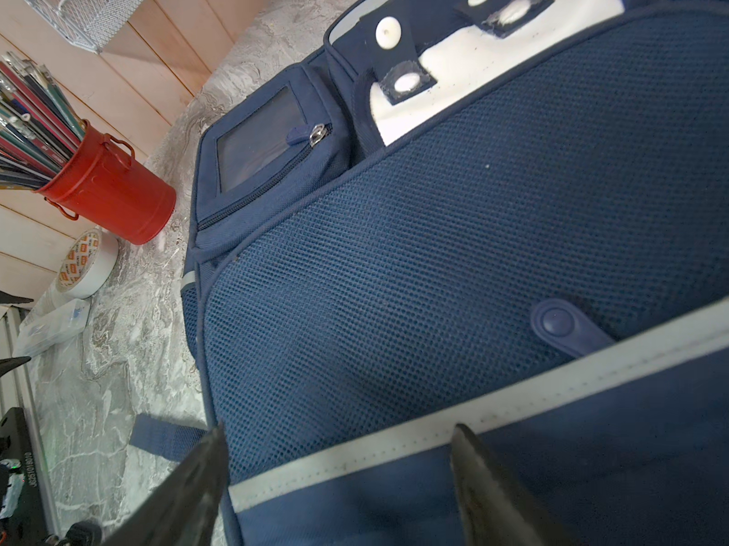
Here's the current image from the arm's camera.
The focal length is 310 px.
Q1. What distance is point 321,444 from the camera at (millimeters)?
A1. 117 millimeters from the camera.

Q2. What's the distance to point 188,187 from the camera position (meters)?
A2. The depth is 0.39 meters.

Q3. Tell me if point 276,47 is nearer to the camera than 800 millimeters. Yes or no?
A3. Yes

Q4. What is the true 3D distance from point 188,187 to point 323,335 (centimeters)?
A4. I get 37 centimeters.

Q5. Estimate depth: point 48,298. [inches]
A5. 17 inches, roughly.

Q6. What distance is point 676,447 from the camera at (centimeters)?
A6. It's about 9 centimeters away.

